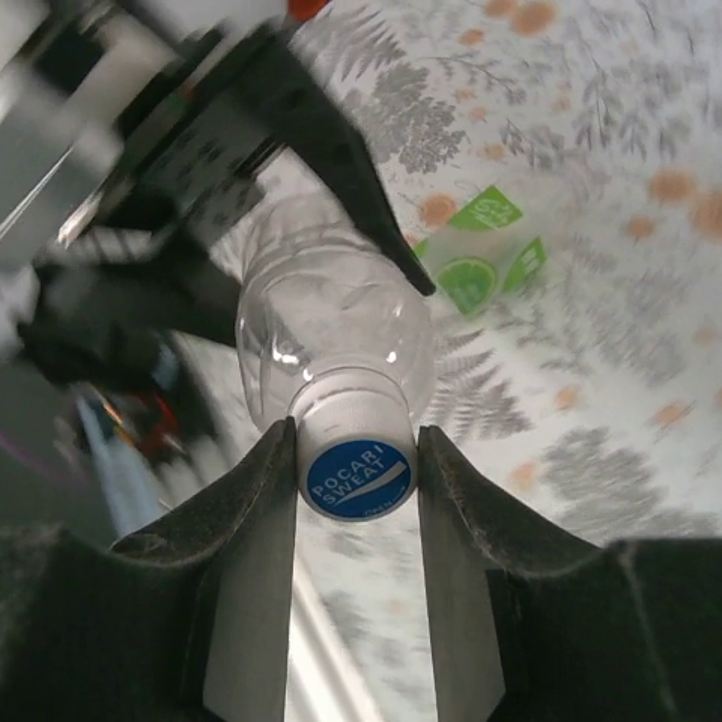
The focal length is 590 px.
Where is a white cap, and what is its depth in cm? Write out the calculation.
Pixel: (357, 439)
Endpoints: (298, 451), (414, 437)
Span in the image = sqrt((414 - 298)^2 + (451 - 437)^2) = 117 px
Actual span: about 2.8 cm
Depth = focal length * actual span / span in the image = 590 * 2.8 / 117 = 14.1 cm
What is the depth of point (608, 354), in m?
0.39
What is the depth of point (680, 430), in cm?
35.5
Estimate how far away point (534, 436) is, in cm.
39.0
